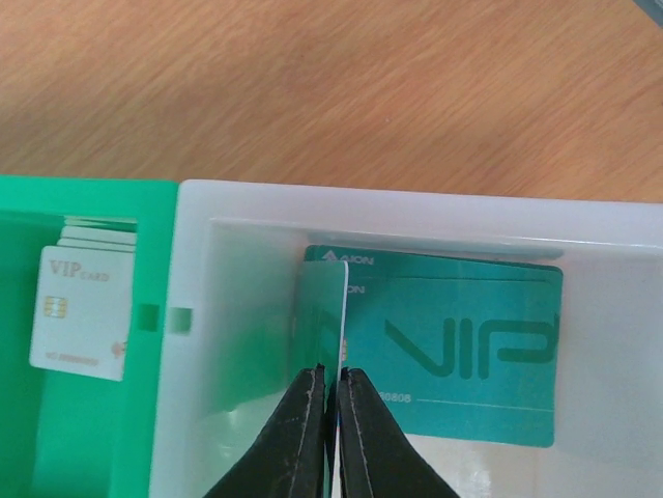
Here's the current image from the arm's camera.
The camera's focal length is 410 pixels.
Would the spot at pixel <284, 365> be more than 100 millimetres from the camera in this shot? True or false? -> True
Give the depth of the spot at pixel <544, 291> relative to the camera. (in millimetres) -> 133 millimetres
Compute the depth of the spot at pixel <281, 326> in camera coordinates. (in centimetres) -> 14.3 centimetres
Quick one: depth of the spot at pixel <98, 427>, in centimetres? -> 18.5 centimetres
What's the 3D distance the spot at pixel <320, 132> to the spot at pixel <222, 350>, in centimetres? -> 10.7 centimetres
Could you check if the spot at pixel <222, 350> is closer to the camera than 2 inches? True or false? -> False
